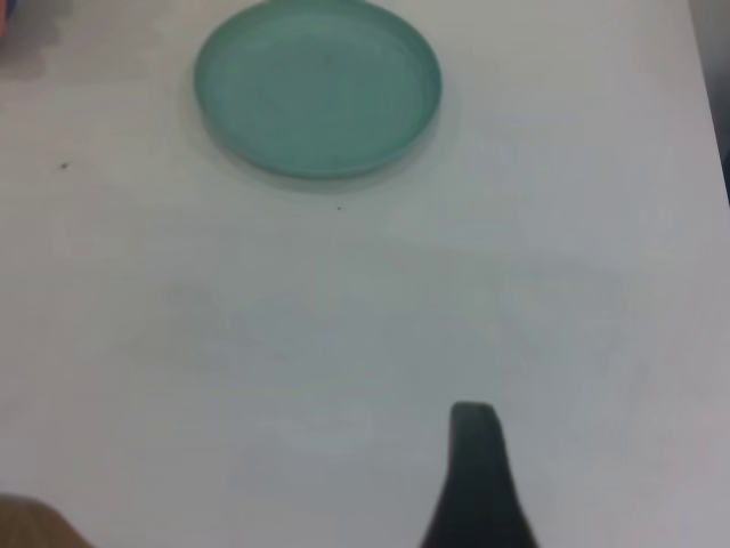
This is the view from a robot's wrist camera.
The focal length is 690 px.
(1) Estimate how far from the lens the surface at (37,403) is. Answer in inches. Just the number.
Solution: 17.2
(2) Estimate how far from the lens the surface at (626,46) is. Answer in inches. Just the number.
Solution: 24.9
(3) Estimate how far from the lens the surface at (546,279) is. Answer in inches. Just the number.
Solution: 19.7
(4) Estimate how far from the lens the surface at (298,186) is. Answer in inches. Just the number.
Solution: 21.1
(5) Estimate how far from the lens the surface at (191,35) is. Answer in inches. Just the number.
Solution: 24.3
